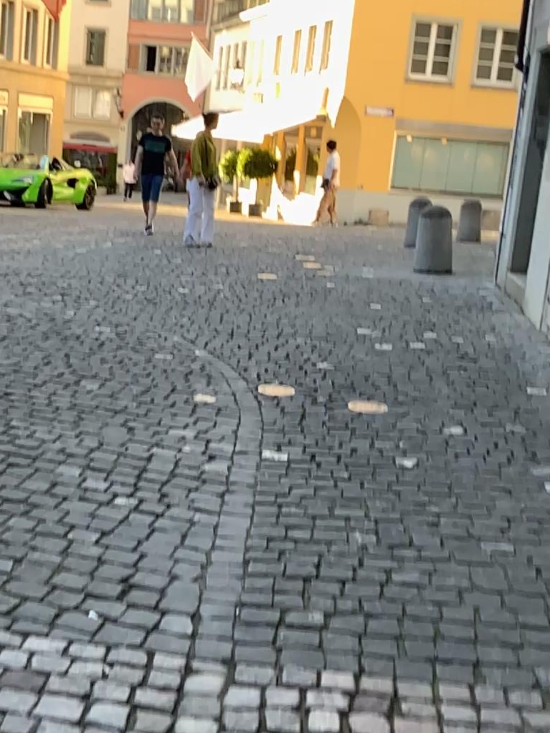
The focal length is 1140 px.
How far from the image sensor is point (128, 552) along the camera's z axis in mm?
3411

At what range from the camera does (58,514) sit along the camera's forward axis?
12.0 ft

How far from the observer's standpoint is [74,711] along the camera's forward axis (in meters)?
2.47

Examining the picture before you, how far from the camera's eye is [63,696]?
2533mm

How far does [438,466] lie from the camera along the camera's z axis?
14.7ft

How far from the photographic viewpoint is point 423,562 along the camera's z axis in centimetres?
351

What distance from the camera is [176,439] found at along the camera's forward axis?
4656 millimetres

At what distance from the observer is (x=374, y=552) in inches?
141
